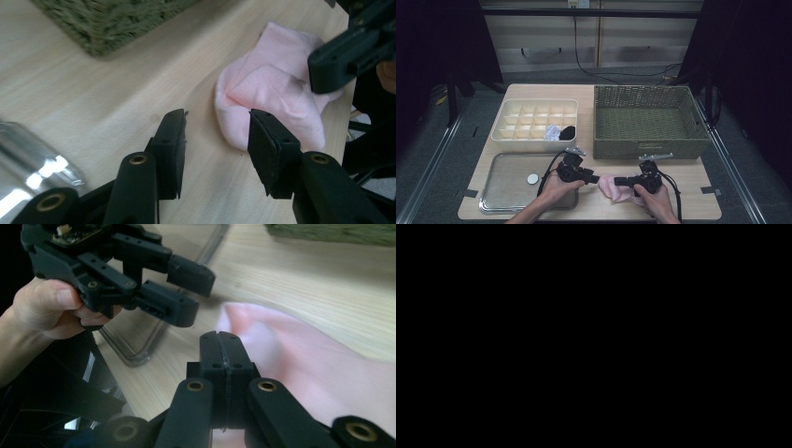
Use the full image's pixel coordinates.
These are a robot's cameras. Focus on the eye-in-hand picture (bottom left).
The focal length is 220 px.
Give the depth of the surface at 327,255 relative to the camera.
(a) 0.522 m
(b) 0.341 m
(c) 0.146 m
(d) 0.223 m
(c)
From the surface at 59,245, how far is the pink cloth at 328,367?
(a) 0.137 m
(b) 0.269 m
(c) 0.192 m
(d) 0.098 m
(c)
Find out if the surface at 152,342 is farther than 0.098 m from the camera
(a) Yes
(b) No
(a)
Based on this photo, what's the distance between the surface at 381,310 and the surface at 21,381?
(a) 1.156 m
(b) 0.473 m
(c) 0.302 m
(d) 0.739 m
(b)
From this vantage point, how far off is the surface at 300,369?
(a) 0.712 m
(b) 0.229 m
(c) 0.404 m
(d) 0.130 m
(d)
Tell me whether the surface at 381,310 is closer to the camera than the surface at 59,245.
(a) No
(b) Yes
(b)
